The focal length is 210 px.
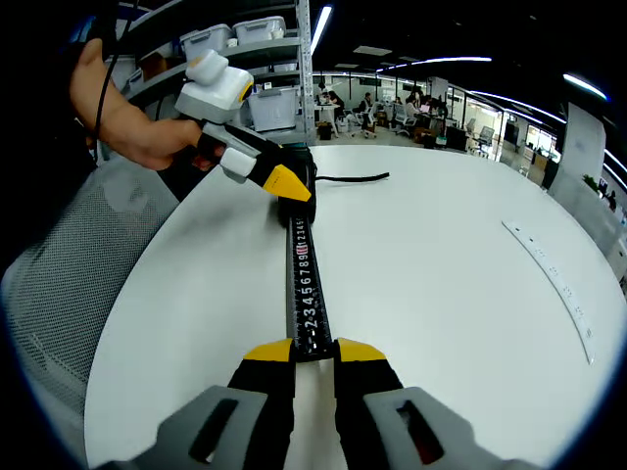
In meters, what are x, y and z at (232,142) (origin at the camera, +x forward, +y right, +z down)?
(0.177, -0.084, -0.099)

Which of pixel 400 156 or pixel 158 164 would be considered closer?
pixel 158 164

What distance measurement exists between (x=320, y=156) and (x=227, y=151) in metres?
0.35

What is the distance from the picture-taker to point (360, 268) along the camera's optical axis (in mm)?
195

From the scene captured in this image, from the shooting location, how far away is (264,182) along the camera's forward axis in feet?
0.66

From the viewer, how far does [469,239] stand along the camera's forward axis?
22.0 centimetres

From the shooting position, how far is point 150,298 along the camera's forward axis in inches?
6.58

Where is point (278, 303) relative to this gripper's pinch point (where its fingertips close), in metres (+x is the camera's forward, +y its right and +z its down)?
(0.043, -0.036, -0.010)

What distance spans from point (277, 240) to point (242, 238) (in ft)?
0.15

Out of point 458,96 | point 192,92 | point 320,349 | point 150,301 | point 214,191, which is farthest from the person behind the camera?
point 458,96

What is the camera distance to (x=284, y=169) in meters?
0.20

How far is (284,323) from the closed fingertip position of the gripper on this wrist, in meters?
0.04

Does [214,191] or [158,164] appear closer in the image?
[158,164]

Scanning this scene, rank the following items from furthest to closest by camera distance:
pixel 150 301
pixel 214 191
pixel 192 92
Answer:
pixel 214 191
pixel 150 301
pixel 192 92

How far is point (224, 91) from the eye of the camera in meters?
0.15

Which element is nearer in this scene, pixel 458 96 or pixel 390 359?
pixel 390 359

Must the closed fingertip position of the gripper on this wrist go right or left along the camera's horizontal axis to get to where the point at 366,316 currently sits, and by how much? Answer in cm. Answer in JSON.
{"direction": "right", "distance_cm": 3.6}

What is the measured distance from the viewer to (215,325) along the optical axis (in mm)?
150

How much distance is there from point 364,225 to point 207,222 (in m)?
0.22

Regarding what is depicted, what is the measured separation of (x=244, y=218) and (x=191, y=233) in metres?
0.08

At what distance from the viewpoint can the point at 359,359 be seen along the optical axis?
0.266 ft

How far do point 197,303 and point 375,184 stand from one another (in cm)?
32.2

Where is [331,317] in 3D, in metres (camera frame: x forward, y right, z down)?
(0.156, 0.011, 0.059)

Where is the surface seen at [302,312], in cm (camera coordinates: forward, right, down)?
(13.3, -1.0, 4.7)

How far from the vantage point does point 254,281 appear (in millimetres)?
188

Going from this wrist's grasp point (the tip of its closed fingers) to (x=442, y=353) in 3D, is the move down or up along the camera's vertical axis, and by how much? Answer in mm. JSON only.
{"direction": "down", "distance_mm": 23}

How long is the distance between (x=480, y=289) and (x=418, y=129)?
4886mm
